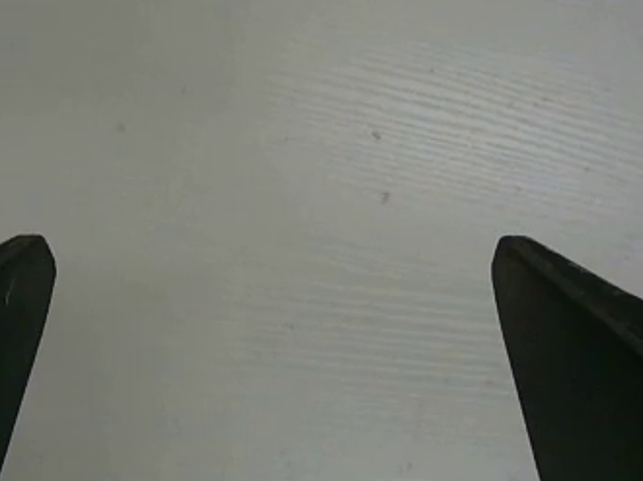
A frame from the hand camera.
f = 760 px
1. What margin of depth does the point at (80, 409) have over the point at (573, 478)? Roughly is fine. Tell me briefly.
Something like 162 millimetres.
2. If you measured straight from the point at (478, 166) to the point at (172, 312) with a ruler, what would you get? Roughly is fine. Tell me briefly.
134 millimetres or so.
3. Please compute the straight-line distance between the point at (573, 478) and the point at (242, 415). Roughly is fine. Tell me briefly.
Estimated: 192 millimetres.
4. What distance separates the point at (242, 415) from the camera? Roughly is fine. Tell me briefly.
The camera is 290 millimetres from the point at (242, 415).
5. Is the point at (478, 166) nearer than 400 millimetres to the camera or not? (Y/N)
Y
